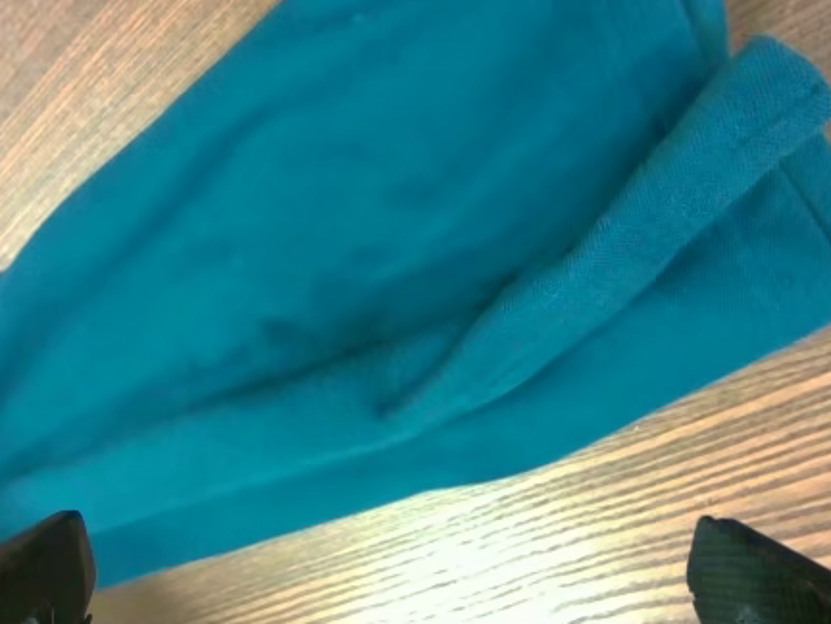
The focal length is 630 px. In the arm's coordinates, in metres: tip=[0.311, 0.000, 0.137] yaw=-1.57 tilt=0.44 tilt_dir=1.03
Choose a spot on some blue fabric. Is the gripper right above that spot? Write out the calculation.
Blue fabric: at (483, 212)
Going straight down, the gripper lands at: (550, 343)
Offset right in the image: about -0.028 m
Offset up in the image: about 0.044 m
Image right, in the arm's axes = (cos(yaw), sin(yaw)) = (cos(-1.57), sin(-1.57)) = (0.001, -1.000)
Image up, in the arm's axes = (-sin(yaw), cos(yaw)) = (1.000, 0.001)
Move = offset right * image right + offset up * image up = -0.028 * (0.001, -1.000) + 0.044 * (1.000, 0.001) = (0.044, 0.028) m
New position = tip + move = (0.311, 0.000) + (0.044, 0.028) = (0.355, 0.028) m
Distance to move = sqrt(0.044^2 + 0.028^2) = 0.052 m
Lined up (within 0.02 m)? 0.052 >= 0.02, so no
